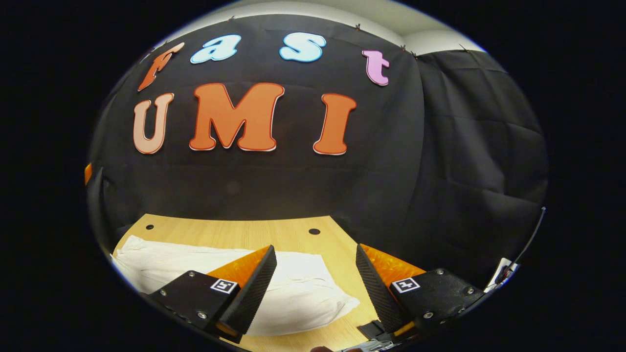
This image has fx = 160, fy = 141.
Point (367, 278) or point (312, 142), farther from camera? point (312, 142)
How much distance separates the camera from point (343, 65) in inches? 21.8 inches
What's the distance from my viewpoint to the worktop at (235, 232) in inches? 22.6 inches
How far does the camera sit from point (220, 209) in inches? 24.1 inches
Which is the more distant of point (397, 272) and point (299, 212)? point (299, 212)
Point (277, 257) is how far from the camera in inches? 17.9 inches
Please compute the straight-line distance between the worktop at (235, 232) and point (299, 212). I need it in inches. 13.2 inches
